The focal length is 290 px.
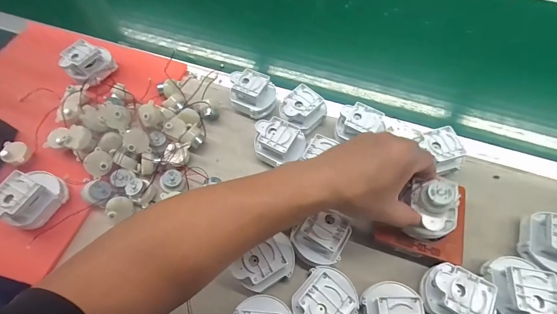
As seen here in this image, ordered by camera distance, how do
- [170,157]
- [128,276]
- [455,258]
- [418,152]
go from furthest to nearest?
[170,157]
[455,258]
[418,152]
[128,276]

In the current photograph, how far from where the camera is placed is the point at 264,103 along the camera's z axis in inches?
17.33

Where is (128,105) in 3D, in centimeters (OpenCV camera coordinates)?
(-22.4, -7.6, 43.1)

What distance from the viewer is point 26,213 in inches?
13.65

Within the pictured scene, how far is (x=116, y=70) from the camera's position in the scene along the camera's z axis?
0.495 meters

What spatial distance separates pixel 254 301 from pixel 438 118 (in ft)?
1.281

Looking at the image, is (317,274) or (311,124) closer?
(317,274)

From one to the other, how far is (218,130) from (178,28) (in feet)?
0.885

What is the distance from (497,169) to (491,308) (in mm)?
204

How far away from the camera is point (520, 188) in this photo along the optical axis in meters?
0.396

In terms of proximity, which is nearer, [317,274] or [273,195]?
[273,195]

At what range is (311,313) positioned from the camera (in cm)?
29.0

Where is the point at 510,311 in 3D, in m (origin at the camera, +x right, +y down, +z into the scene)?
(0.243, 0.162, 0.303)

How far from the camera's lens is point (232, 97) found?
44.6 centimetres

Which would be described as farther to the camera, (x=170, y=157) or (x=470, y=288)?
(x=170, y=157)

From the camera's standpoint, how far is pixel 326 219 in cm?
33.7

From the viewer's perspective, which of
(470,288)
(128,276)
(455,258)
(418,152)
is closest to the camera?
(128,276)

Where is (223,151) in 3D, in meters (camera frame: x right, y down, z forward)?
(-0.082, -0.008, 0.437)

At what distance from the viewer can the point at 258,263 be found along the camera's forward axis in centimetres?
31.2

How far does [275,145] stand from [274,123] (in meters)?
0.034

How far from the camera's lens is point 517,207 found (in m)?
0.388

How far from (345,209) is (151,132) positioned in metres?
0.298

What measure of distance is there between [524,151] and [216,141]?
470mm
